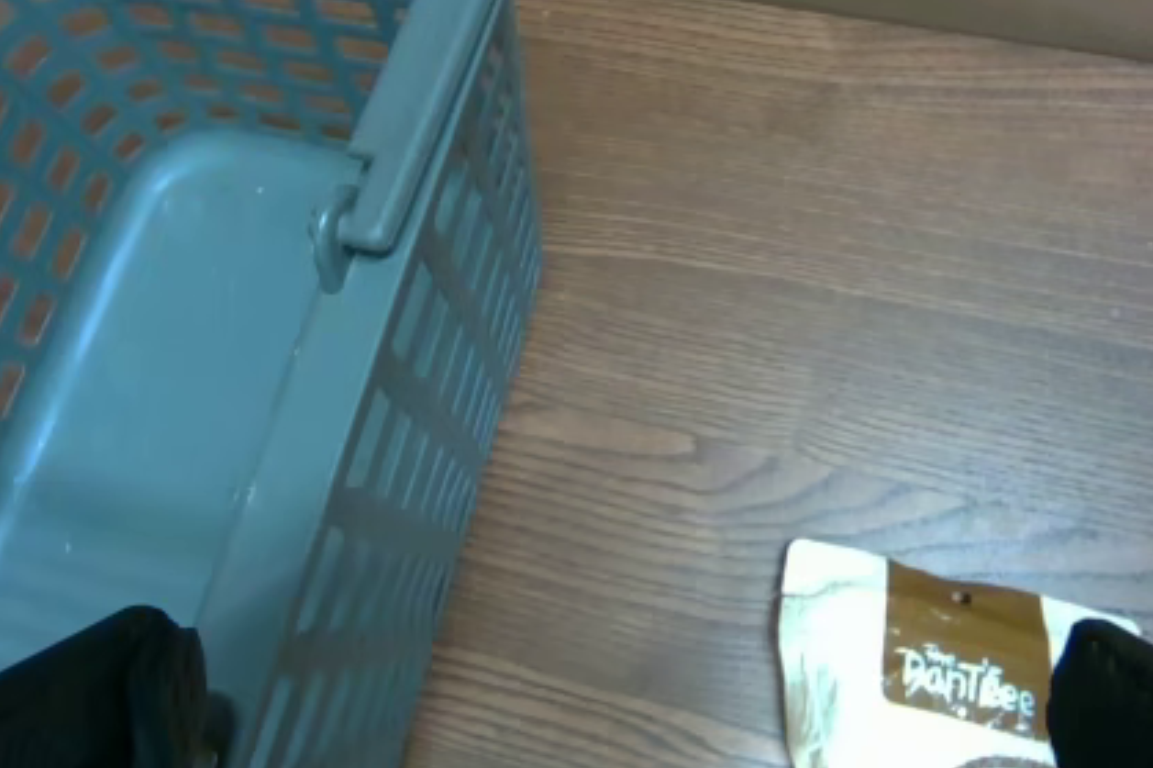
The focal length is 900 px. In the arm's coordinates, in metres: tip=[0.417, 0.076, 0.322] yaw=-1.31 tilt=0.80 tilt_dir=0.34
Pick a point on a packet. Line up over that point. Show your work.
Packet: pixel (917, 651)
Going straight down, the gripper lands at: (661, 663)
Error right in the image ≈ 0.106 m
Error up in the image ≈ 0.006 m
Image right, in the arm's axes = (cos(yaw), sin(yaw)) = (cos(-1.31), sin(-1.31)) = (0.258, -0.966)
Image up, in the arm's axes = (-sin(yaw), cos(yaw)) = (0.966, 0.258)
Move = error right × image right + error up × image up = 0.106 × (0.258, -0.966) + 0.006 × (0.966, 0.258) = (0.033, -0.101) m
New position = tip + move = (0.417, 0.076) + (0.033, -0.101) = (0.450, -0.025) m
Distance to move = √(0.033² + (-0.101)²) = 0.106 m
Lined up already (within 0.02 m)? 0.106 ≥ 0.02, so no
